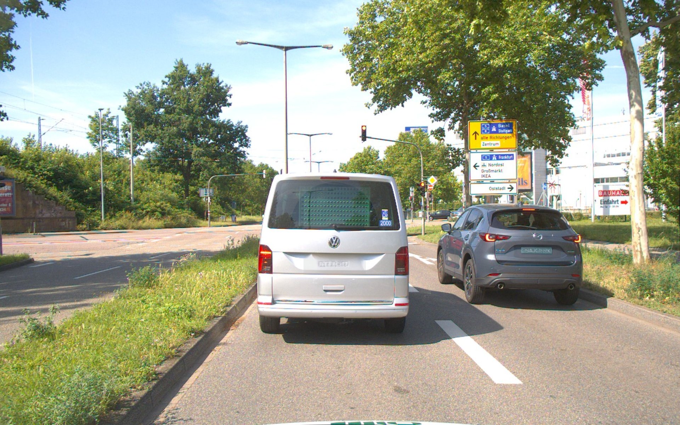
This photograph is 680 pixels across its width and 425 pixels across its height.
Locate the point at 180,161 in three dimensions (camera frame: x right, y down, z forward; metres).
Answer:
(-22.58, -6.17, 78.34)

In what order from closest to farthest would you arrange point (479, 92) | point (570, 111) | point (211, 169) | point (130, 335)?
point (130, 335), point (570, 111), point (479, 92), point (211, 169)

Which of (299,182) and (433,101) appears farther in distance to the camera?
(433,101)

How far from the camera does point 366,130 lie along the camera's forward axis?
104 ft

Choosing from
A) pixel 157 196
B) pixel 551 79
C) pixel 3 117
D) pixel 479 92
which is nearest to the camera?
pixel 3 117

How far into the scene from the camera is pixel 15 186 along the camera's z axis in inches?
1809

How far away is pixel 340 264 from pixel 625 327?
4186 millimetres

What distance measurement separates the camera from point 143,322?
6523 millimetres

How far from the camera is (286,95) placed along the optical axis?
104ft

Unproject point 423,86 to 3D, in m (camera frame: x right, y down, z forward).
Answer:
(3.59, -5.37, 26.27)

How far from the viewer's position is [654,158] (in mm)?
24112

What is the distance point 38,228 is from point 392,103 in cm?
3472

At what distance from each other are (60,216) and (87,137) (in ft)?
51.8

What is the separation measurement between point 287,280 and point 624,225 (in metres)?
32.9

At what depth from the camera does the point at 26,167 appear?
49.5 m

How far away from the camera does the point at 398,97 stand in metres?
25.0

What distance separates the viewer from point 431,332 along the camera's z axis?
7225 millimetres

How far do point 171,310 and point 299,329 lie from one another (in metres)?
1.62

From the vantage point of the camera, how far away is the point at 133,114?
75.4 m

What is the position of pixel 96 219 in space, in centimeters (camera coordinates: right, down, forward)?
(-2210, 85, 5067)

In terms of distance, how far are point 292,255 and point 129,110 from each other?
76.6m

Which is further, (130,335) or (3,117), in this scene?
(3,117)

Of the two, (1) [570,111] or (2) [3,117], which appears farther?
(1) [570,111]
